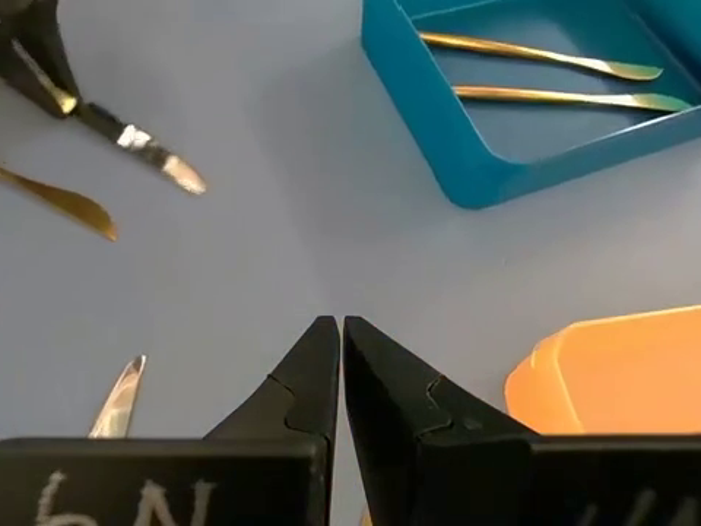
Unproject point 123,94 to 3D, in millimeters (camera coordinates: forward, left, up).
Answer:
(308, 155, 115)

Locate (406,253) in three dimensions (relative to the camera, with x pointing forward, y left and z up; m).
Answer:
(0.299, -0.034, 0.006)

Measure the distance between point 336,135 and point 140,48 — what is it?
0.15m

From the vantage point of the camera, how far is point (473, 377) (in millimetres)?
277

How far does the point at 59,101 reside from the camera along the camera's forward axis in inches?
11.02

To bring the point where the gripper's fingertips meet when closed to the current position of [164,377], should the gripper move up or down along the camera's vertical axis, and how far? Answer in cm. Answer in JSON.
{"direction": "down", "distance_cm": 4.4}

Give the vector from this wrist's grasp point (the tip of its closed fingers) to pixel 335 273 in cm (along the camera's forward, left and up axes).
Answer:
(17.6, 0.9, 1.1)

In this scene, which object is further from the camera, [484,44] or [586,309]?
[484,44]

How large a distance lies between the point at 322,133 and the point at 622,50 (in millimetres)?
260

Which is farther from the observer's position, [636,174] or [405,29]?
[636,174]

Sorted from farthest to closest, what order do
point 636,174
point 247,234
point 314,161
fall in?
1. point 636,174
2. point 314,161
3. point 247,234

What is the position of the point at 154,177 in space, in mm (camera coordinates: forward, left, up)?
(288, 124, 54)

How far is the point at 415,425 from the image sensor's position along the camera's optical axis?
64 millimetres

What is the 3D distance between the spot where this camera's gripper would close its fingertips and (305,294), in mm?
170

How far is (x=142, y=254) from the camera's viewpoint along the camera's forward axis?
10.59 inches

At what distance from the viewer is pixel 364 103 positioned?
33.8cm

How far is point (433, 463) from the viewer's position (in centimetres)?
5.9

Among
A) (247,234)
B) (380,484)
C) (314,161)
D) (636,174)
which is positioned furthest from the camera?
(636,174)

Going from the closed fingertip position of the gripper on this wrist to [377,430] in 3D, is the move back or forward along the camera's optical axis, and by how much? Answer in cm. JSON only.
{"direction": "back", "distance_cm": 3.0}

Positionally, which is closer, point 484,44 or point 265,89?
point 265,89

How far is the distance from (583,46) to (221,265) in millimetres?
334

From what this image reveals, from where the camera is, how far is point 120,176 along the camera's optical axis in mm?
284

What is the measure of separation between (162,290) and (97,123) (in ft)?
0.41

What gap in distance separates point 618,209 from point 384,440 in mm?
319

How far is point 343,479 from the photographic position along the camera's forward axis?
0.24 meters

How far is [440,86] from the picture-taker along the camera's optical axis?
0.903 ft

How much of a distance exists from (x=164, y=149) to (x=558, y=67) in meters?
0.30
